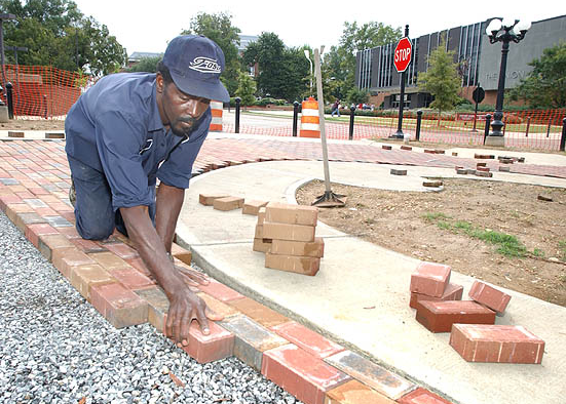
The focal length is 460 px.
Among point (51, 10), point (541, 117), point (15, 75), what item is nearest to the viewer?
point (15, 75)

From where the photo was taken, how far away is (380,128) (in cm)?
2418

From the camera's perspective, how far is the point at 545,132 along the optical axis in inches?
967

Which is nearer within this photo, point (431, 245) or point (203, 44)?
point (203, 44)

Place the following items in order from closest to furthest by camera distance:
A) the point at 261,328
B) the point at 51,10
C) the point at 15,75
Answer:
the point at 261,328 → the point at 15,75 → the point at 51,10

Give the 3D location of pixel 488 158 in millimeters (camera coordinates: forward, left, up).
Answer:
(10562, -4691, 997)

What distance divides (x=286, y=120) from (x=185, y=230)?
80.0 ft

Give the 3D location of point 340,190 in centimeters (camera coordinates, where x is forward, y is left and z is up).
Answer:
(560, -70, 14)

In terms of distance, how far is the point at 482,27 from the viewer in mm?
54156

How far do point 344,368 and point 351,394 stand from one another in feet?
0.59

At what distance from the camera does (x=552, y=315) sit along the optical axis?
2.42 meters

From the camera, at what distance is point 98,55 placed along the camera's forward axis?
59839 millimetres

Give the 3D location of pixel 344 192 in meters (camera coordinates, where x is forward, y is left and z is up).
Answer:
(5.51, -0.73, 0.12)

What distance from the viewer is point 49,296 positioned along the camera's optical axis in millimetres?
2464

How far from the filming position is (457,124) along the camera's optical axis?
96.8 feet

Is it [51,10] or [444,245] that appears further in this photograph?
[51,10]

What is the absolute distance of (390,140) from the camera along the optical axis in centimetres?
1480

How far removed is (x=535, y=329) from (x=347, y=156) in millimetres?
7385

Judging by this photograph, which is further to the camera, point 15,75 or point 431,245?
point 15,75

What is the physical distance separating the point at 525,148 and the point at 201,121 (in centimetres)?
1439

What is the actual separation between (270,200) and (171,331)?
2743 mm

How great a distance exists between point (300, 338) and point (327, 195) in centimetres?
298

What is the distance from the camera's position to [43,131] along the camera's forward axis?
9.61 metres
